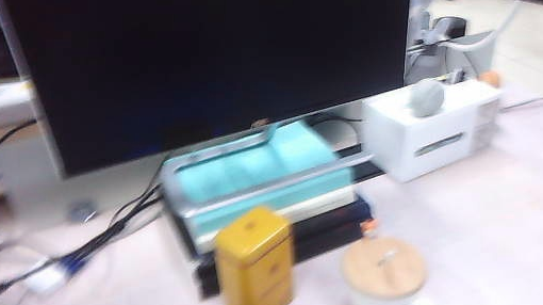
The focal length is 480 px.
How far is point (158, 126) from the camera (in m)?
0.63
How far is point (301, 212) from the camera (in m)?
0.72
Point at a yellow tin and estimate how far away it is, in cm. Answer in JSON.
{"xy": [253, 246], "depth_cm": 55.5}
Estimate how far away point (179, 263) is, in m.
0.72
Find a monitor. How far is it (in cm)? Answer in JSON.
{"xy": [173, 21], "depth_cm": 57.5}
